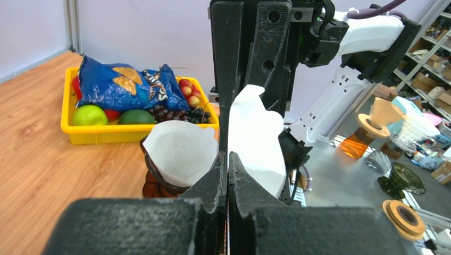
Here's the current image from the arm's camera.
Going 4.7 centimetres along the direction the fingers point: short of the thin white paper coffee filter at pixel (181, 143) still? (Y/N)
Y.
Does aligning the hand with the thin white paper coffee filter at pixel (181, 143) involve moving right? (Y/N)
N.
